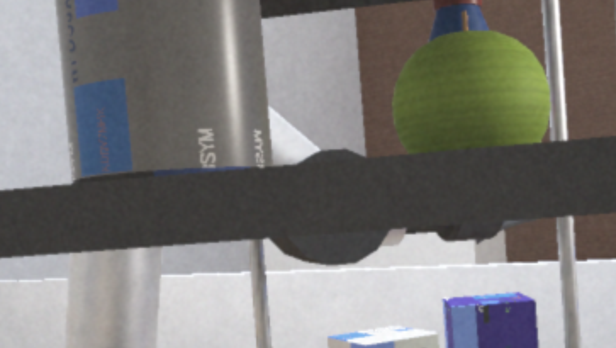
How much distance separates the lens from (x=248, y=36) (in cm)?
30.5

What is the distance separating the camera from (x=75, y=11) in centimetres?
29.5

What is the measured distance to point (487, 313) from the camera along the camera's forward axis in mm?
697

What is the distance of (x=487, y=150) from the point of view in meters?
0.20

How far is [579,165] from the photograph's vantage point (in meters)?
0.19

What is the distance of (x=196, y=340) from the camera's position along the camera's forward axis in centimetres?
145.3

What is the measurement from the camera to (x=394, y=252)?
2.42m

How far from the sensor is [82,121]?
29.5cm
